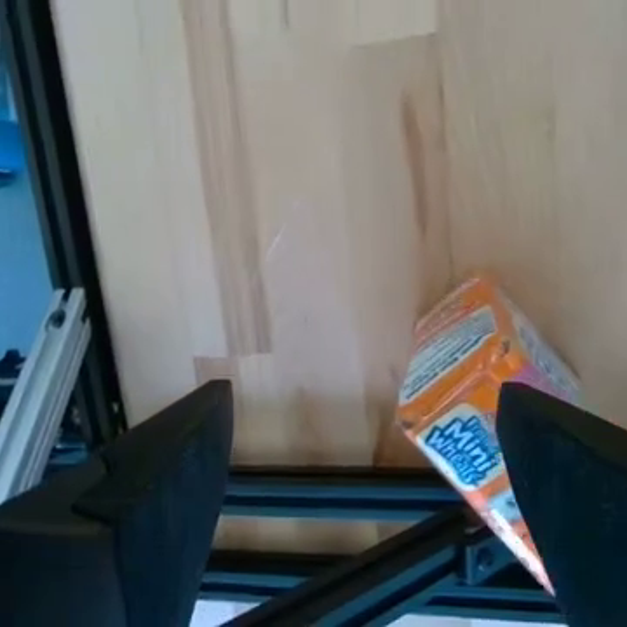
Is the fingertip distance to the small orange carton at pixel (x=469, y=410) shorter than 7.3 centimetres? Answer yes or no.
yes

